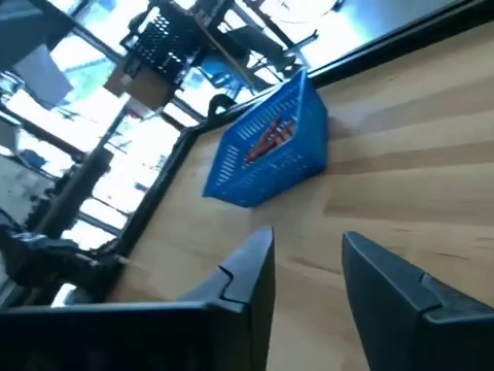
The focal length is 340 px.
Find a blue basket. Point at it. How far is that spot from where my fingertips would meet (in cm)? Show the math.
Where the fingertips would meet: pixel (317, 243), depth: about 10.9 cm
Blue basket: pixel (243, 183), depth: about 35.7 cm
Ahead = object depth - fingertip depth = 35.7 - 10.9 = 24.8 cm
Right of the fingertips: about -5.5 cm
Down from the fingertips: about -2.1 cm
Distance = sqrt(ahead^2 + right^2 + down^2) = sqrt(24.8^2 + (-5.5)^2 + (-2.1)^2) = 25.5 cm
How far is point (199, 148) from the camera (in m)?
0.715
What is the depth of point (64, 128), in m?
2.967
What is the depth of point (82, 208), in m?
1.017
